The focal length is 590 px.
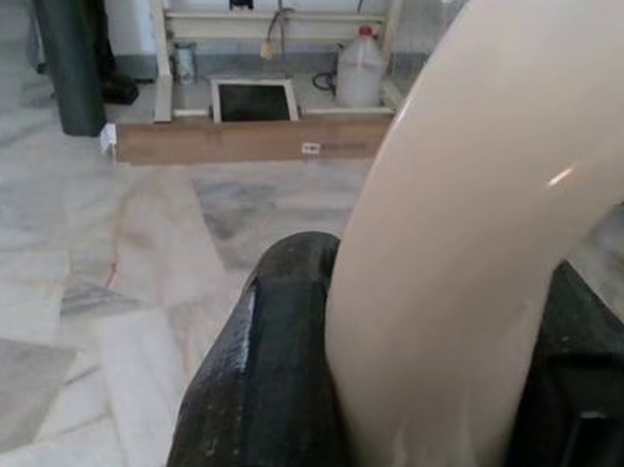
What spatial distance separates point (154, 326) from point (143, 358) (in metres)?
0.079

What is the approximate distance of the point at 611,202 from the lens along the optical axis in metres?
0.075

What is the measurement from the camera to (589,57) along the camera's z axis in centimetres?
6.7

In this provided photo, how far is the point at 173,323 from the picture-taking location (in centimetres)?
111.8

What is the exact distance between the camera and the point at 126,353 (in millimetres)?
1053

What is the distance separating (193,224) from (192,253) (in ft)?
0.349

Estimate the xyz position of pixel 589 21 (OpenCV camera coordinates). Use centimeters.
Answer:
(3.1, -2.4, 6.7)

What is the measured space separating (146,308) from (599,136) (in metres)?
1.147

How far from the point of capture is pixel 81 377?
3.300 feet

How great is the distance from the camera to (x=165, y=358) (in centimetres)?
104.7

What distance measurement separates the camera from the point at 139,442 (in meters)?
0.907

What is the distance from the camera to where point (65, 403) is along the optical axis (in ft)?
3.153

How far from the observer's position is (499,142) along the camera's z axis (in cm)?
7.3

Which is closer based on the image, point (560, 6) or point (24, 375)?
point (560, 6)

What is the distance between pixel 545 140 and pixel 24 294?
124.9cm

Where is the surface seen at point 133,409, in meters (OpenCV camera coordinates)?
(-0.290, 0.288, 0.958)

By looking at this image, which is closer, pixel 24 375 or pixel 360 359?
pixel 360 359

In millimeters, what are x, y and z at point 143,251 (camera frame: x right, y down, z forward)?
(-360, 42, 1287)

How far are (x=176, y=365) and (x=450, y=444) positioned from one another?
3.367ft
